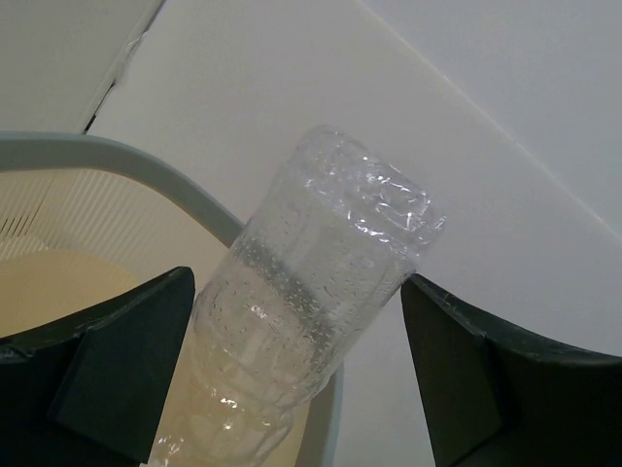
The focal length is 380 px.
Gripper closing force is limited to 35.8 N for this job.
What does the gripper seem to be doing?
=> Moving a clear plastic item into or out of a container
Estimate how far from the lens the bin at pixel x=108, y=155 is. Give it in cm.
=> 29.3
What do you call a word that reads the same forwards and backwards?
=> A palindrome
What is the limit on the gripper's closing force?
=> 35.8 N
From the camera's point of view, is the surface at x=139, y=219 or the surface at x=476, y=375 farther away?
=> surface at x=139, y=219
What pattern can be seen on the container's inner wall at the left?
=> Fine parallel lines or ribs
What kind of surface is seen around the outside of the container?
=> A plain white or pale grey surface
